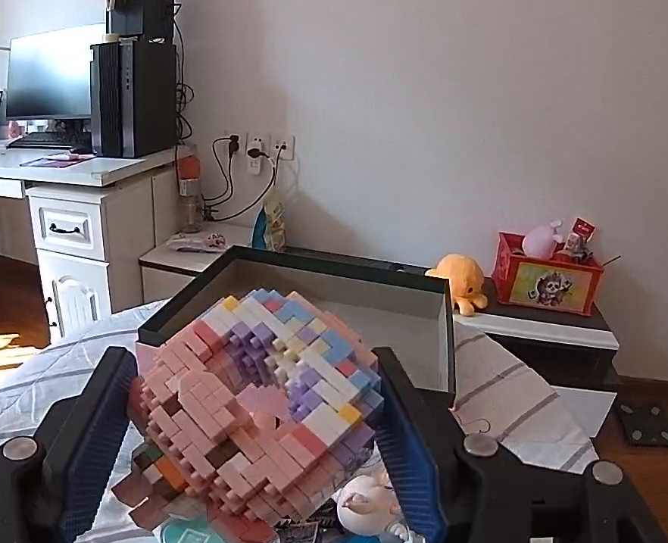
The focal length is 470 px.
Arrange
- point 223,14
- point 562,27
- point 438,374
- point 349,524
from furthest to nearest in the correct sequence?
point 223,14 → point 562,27 → point 438,374 → point 349,524

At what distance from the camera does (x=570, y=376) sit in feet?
4.069

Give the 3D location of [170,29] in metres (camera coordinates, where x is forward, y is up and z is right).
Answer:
(1.363, 0.826, -0.529)

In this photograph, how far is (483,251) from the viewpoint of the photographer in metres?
1.561

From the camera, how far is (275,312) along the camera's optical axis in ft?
0.359

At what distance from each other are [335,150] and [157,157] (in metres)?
0.591

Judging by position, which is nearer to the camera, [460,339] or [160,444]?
[160,444]

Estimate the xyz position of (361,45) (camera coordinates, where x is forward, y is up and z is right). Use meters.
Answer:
(1.391, 0.722, 0.112)

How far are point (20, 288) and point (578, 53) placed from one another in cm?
254.5

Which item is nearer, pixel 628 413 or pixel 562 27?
pixel 562 27

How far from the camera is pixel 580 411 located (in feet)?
4.116

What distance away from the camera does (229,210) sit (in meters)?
1.643

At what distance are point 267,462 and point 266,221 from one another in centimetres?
139.7

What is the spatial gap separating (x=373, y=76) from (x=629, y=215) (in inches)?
40.57

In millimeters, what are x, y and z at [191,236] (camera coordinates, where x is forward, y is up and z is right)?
(1520, 116, -479)

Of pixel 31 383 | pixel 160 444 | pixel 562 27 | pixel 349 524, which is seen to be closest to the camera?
pixel 160 444

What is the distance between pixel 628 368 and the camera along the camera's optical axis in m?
1.610

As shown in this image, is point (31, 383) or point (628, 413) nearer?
point (31, 383)

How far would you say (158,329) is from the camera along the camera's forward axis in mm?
421

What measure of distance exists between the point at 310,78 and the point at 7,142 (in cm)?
131.0

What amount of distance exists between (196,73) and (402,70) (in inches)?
28.51

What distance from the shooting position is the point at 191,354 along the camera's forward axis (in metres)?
0.099

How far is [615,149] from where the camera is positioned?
135.2 centimetres
